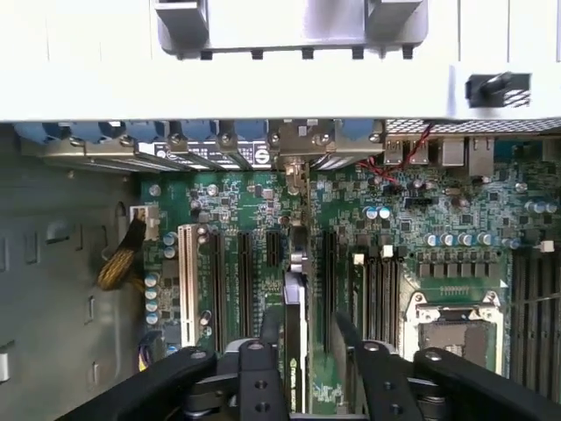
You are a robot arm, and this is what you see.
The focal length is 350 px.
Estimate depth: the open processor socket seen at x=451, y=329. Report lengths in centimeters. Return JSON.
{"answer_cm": 25.6}
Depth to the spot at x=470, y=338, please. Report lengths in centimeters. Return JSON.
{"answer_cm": 25.7}
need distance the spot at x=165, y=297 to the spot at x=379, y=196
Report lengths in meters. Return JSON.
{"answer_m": 0.173}
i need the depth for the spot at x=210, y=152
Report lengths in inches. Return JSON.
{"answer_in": 6.0}
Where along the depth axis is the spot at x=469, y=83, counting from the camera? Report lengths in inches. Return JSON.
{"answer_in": 4.0}
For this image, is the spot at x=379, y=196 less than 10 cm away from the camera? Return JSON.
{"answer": false}
